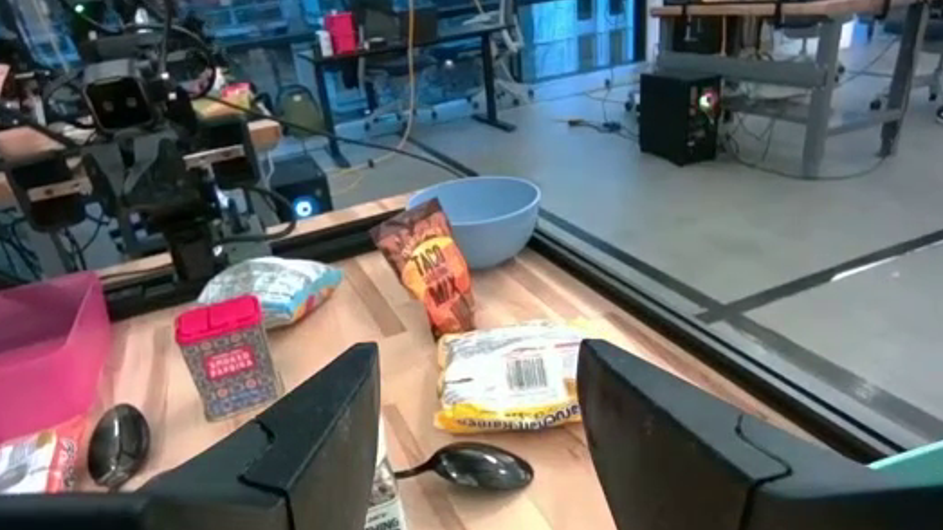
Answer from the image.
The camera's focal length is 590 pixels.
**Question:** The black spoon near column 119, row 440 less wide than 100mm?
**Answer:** yes

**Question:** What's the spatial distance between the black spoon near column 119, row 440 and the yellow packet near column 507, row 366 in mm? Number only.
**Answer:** 290

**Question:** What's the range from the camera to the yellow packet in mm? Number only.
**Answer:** 432

